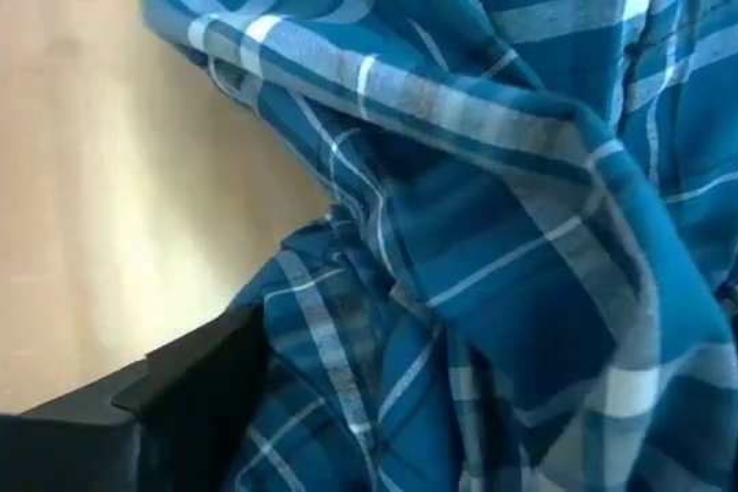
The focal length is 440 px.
What is the distance that the fingertips are from the plaid shirt @ (529, 135)? [inches] A rough figure will do.
Answer: about 2 inches
